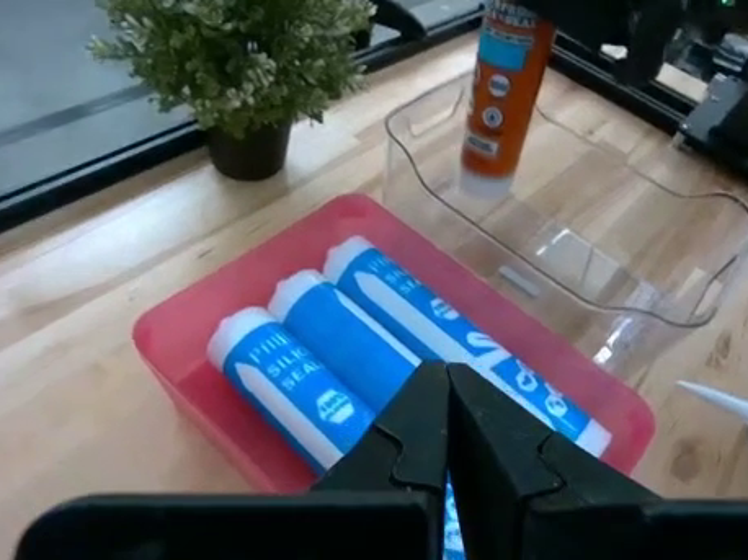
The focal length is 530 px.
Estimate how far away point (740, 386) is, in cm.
42.8
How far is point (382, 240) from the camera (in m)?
0.387
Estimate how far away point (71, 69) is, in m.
1.860
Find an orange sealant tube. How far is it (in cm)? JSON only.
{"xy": [516, 41], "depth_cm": 34.1}
